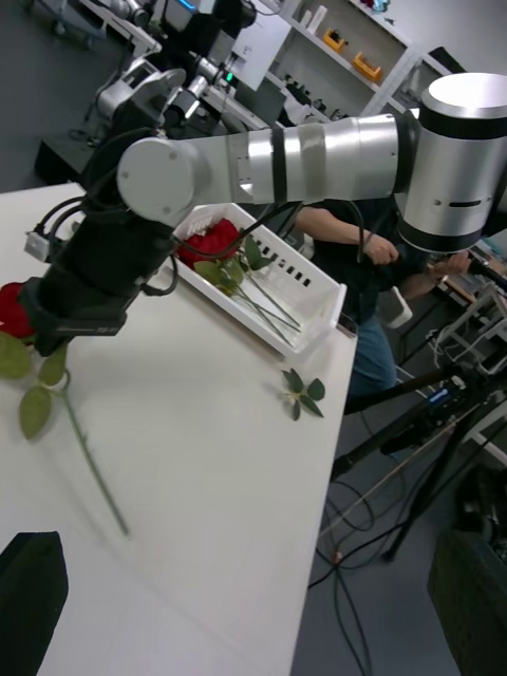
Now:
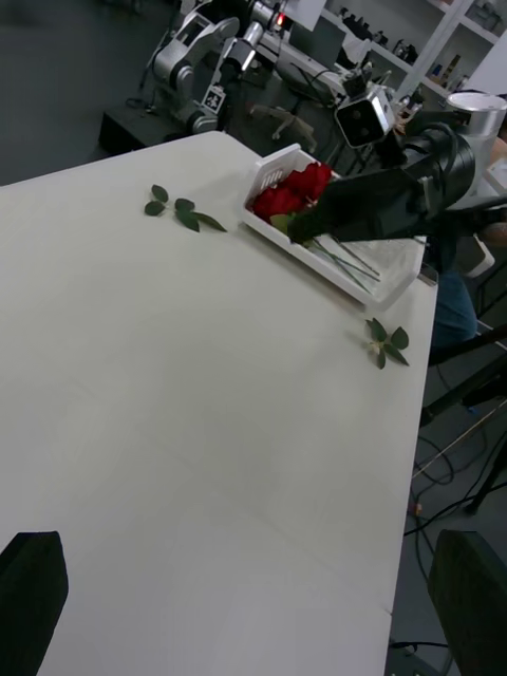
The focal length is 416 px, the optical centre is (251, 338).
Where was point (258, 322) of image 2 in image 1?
[171, 370]
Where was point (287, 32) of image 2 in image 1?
[234, 88]
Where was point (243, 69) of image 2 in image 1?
[186, 116]
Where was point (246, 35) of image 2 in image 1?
[191, 86]
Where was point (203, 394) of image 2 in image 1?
[102, 447]
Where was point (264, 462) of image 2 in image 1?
[162, 522]
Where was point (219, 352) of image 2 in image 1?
[125, 401]
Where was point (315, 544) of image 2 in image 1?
[209, 614]
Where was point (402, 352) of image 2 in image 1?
[318, 403]
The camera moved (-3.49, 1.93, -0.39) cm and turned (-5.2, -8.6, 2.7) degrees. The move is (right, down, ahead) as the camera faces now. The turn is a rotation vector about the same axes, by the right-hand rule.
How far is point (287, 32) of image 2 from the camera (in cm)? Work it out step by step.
Match in image 1: (234, 88)
Lens distortion: too large to triangulate
Depth by eye ≈ 273.3 cm
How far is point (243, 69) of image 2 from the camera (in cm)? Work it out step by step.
Match in image 1: (186, 116)
Lens distortion: small
With the camera's turn undone = (186, 116) rotated by (5.2, 8.6, -2.7) degrees = (236, 71)
Parallax in x = 236 - 243 = -7 px, too small to triangulate
Depth by eye ≈ 186.3 cm
